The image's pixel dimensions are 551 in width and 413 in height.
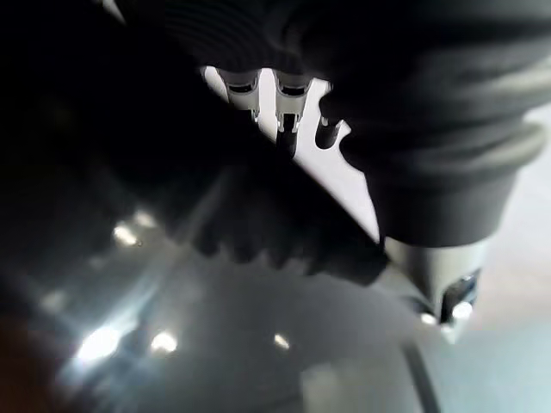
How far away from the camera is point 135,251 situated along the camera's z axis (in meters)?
0.182

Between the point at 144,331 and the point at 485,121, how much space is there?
0.299 m

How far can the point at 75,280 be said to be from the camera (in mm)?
159

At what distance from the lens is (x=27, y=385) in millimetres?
138

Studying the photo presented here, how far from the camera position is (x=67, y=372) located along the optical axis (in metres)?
0.161

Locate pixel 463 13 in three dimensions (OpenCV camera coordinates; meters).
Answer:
(0.058, -0.066, 0.084)

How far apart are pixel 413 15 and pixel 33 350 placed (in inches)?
9.19

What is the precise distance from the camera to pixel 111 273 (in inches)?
7.22

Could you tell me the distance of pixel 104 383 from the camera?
0.677 ft

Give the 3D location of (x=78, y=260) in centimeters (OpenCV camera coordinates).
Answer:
(-11.9, 2.2, 15.7)

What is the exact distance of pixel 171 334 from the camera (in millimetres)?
273

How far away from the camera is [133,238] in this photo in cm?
16.4

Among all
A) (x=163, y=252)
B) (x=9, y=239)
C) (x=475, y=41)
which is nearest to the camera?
(x=475, y=41)

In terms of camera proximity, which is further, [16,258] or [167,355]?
[167,355]

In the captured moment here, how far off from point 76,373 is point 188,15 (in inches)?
8.63

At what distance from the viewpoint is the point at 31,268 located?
0.465 feet

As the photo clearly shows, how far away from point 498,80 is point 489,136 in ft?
0.075

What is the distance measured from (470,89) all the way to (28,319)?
234mm

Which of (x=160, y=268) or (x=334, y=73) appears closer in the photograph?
(x=334, y=73)

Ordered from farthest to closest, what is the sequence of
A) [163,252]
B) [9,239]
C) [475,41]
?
[163,252] > [9,239] > [475,41]

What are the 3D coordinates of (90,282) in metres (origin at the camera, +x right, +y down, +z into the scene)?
(-0.121, 0.038, 0.170)

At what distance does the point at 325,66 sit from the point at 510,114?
0.251 feet
